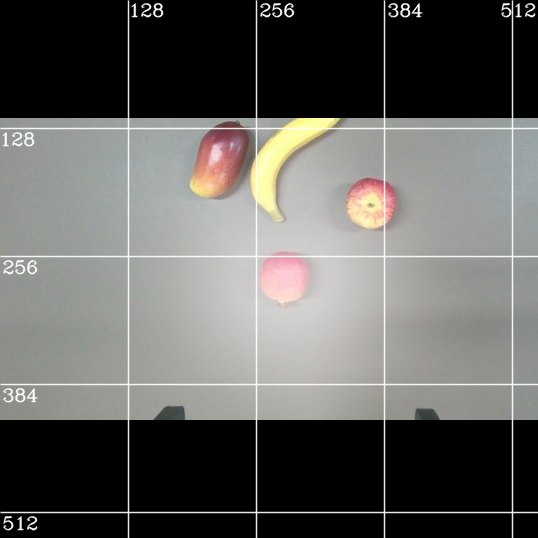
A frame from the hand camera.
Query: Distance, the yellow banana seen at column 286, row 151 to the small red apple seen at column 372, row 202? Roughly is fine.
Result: ~6 inches
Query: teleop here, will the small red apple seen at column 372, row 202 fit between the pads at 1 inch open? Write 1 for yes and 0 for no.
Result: 0
